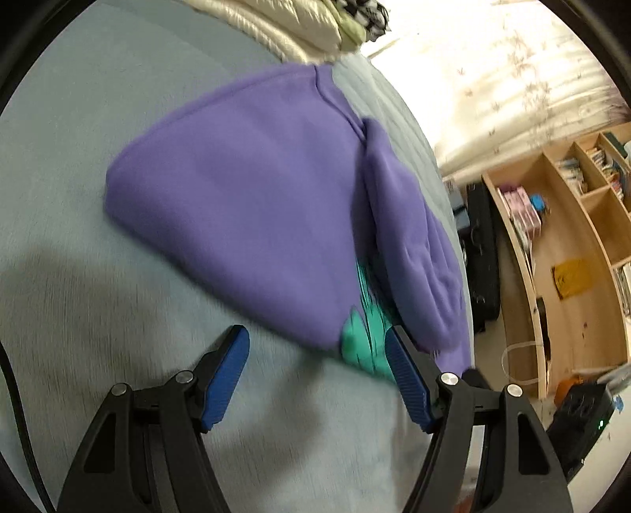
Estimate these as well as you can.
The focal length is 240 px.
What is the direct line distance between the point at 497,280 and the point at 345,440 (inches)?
Straight line: 43.8 in.
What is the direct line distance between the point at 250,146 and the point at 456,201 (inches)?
Straight line: 52.9 in.
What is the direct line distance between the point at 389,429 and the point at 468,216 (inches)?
Straight line: 47.0 in.
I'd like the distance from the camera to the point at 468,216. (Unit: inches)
I'd say 40.4 in.
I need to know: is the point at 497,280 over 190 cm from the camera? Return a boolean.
False
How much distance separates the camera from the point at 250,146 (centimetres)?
12.1 cm or so.
